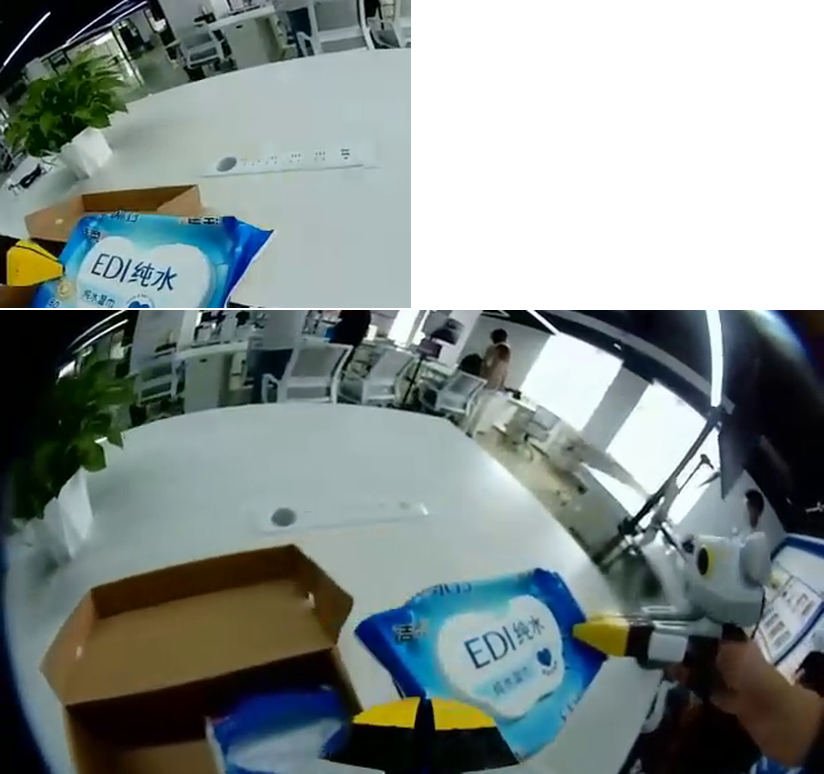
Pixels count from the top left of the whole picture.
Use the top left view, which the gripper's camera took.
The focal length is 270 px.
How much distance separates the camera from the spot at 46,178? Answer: ~95.5 cm
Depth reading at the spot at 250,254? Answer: ~13.1 cm
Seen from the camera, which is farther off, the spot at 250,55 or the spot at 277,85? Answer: The spot at 250,55
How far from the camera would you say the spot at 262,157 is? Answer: ~47.8 cm
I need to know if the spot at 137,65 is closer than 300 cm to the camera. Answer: No
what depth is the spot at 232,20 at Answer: ~299.4 cm
